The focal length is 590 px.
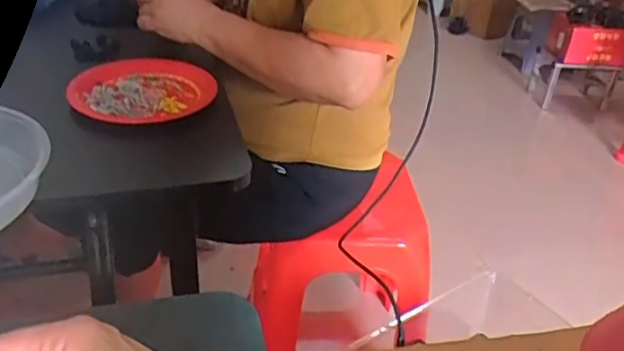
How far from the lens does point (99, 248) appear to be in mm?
674

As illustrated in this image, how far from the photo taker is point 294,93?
2.501 ft

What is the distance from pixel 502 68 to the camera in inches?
107.88

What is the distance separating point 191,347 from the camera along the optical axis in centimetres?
43.1

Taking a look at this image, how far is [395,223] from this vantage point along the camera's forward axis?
105.1cm

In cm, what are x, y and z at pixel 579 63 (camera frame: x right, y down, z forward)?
(112.6, -47.1, 247.6)

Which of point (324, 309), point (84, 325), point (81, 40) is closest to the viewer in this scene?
point (84, 325)

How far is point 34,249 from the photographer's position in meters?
0.661

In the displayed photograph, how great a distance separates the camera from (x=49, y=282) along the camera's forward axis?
676 millimetres

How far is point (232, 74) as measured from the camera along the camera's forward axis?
2.630ft

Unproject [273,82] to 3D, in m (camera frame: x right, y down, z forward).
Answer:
(-0.049, -0.120, 0.757)

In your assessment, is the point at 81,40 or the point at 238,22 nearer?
the point at 238,22

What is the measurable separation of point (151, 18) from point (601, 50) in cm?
219.4

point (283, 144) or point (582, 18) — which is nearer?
point (283, 144)

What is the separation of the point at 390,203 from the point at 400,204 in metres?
0.022

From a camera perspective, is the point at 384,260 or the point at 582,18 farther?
the point at 582,18

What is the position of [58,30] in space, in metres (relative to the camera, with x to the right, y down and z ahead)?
(-0.355, -0.204, 0.824)

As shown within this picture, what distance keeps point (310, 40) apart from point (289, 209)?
0.281 meters

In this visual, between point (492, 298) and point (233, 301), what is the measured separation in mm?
547

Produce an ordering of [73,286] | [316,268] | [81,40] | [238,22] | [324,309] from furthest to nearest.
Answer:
[324,309], [316,268], [81,40], [238,22], [73,286]

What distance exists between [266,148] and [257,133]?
0.028m

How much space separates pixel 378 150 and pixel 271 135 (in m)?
0.185

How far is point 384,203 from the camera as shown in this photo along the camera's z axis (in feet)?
3.402
